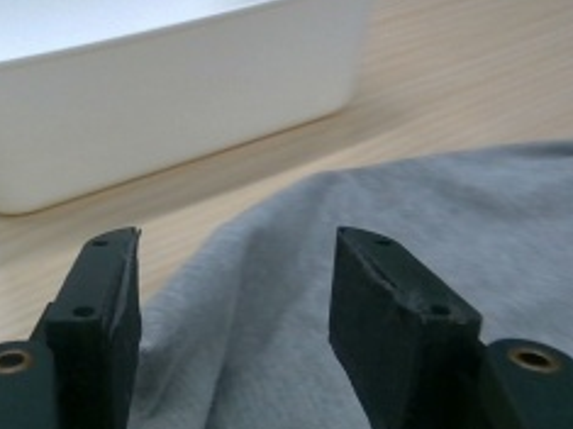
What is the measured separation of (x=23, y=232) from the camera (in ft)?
0.880

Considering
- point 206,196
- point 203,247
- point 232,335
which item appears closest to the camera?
point 232,335

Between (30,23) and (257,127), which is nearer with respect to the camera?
(257,127)

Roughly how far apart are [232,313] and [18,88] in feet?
0.464

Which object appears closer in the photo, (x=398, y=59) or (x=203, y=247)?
(x=203, y=247)

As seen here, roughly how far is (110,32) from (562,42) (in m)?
0.375

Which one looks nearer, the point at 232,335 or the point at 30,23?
the point at 232,335

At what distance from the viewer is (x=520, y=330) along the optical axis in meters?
0.245

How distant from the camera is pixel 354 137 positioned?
0.356 meters

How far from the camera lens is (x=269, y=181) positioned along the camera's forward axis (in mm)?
316

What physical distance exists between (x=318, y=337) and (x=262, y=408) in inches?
1.66

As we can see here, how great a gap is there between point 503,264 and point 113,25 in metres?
0.340

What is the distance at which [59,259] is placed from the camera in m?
0.256

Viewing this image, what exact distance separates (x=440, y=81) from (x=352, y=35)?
0.397ft

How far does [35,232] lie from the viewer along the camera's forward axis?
26.9 centimetres

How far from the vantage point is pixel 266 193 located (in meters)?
0.306

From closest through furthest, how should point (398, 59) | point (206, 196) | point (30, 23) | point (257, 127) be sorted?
point (206, 196)
point (257, 127)
point (30, 23)
point (398, 59)

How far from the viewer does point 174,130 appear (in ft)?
0.968

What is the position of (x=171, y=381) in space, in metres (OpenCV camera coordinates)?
(-0.043, 0.062, 0.191)

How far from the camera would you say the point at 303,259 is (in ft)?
0.881

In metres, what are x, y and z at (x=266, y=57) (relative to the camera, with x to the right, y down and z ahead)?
(-0.012, -0.087, 0.299)

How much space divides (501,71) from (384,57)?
0.087 metres

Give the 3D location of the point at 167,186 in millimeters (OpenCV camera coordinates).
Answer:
(-71, -17, 306)
